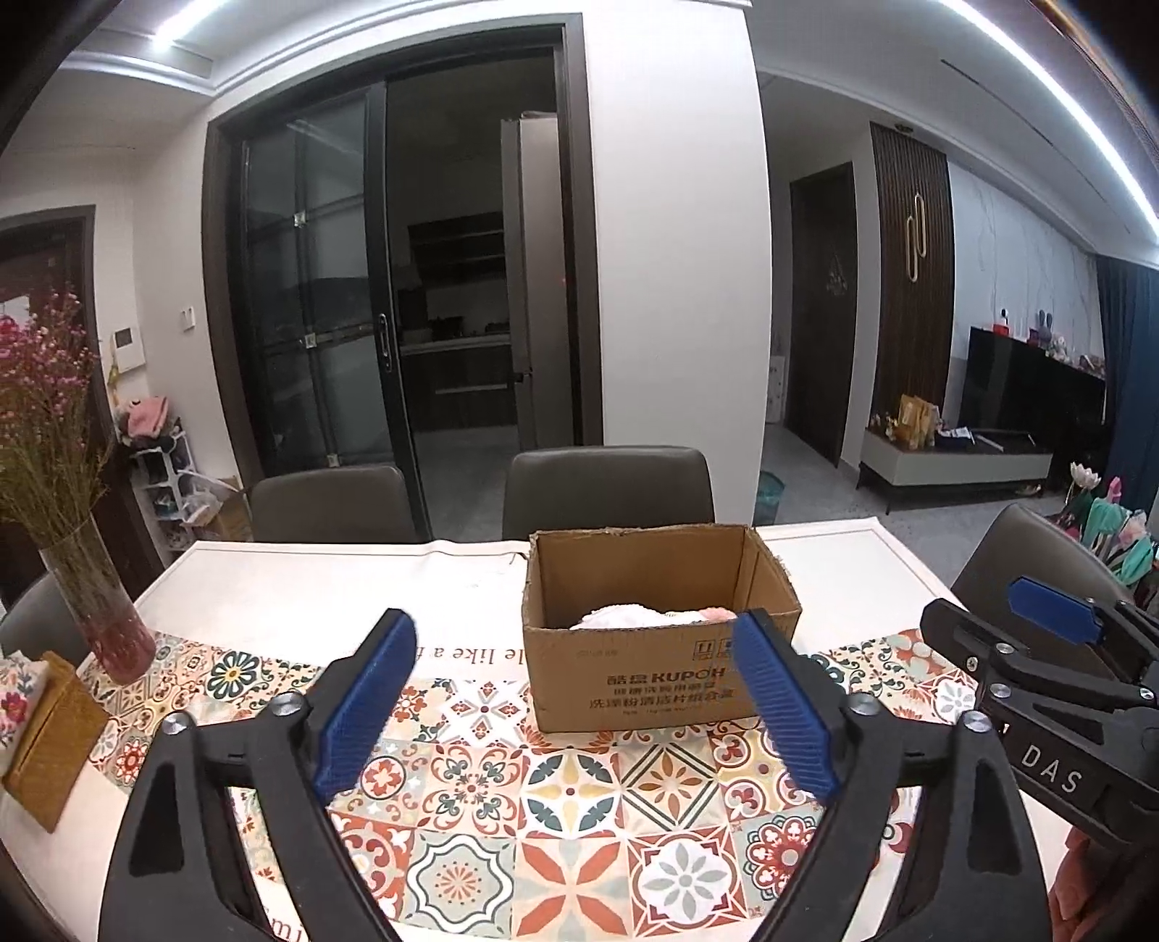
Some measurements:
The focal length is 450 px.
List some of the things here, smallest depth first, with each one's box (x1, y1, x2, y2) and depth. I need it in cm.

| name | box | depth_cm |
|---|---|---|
| patterned table runner | [81, 630, 974, 939] | 31.0 |
| brown cardboard box | [522, 525, 801, 733] | 35.4 |
| white pink cloth | [573, 604, 736, 630] | 42.7 |
| dark gray chair | [250, 465, 418, 544] | 76.3 |
| dark gray chair | [503, 446, 715, 539] | 78.9 |
| gray refrigerator | [501, 112, 576, 450] | 137.9 |
| brown cardboard box | [198, 492, 253, 541] | 149.6 |
| teal trash bin | [753, 471, 784, 526] | 188.4 |
| brown cardboard box | [895, 394, 937, 450] | 193.8 |

